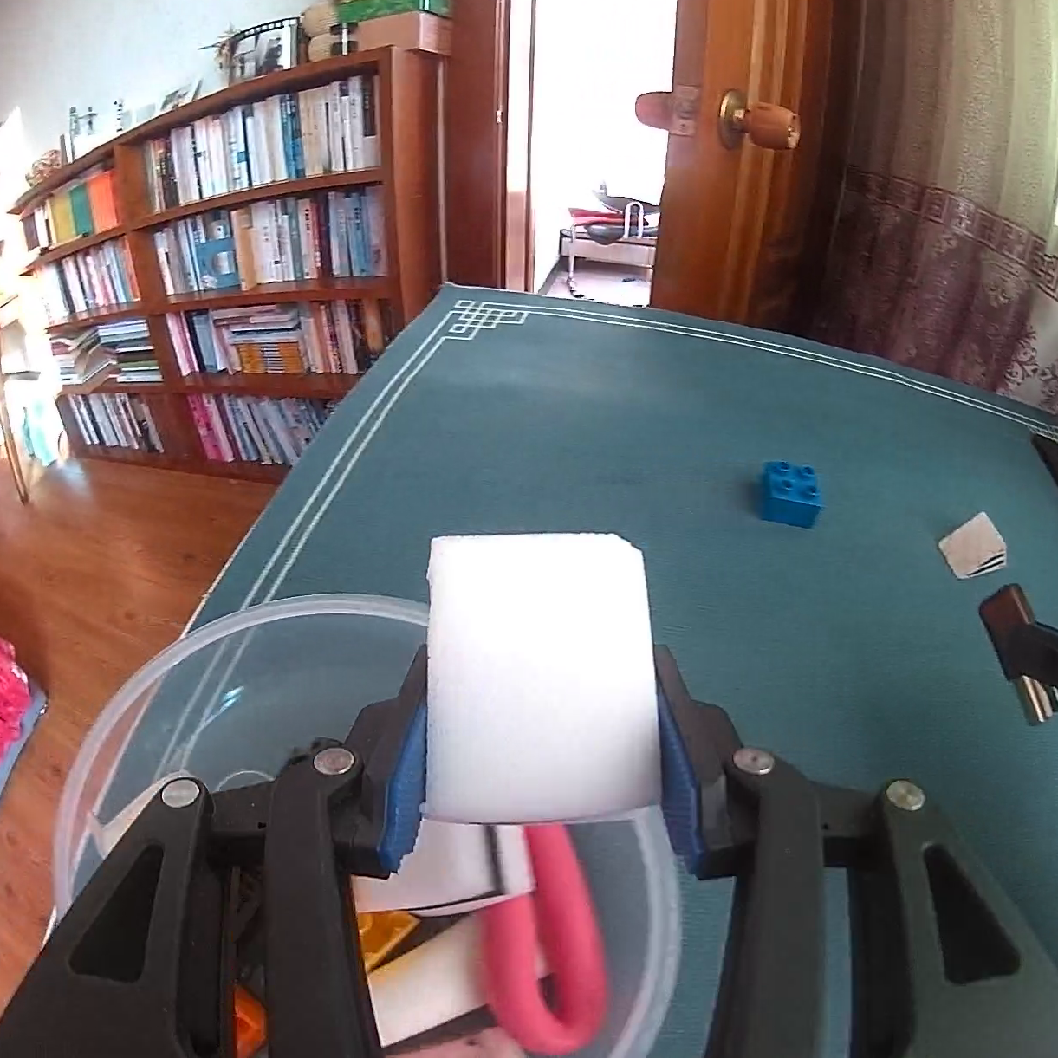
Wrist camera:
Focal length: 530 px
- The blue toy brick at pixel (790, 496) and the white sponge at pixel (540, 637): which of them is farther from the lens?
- the blue toy brick
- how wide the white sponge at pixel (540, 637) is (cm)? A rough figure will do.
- 4cm
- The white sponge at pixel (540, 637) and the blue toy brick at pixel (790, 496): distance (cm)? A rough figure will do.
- 22cm
